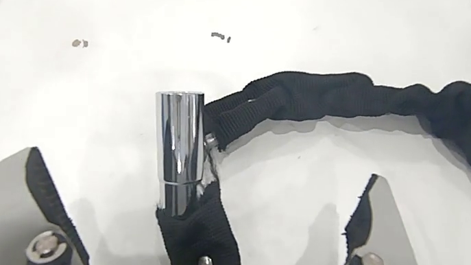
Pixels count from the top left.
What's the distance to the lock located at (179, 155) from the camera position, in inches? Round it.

Roughly 5 in.

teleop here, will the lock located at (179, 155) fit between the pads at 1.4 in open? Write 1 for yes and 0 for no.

1

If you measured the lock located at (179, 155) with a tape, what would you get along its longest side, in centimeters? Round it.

Around 5 cm, longest side.

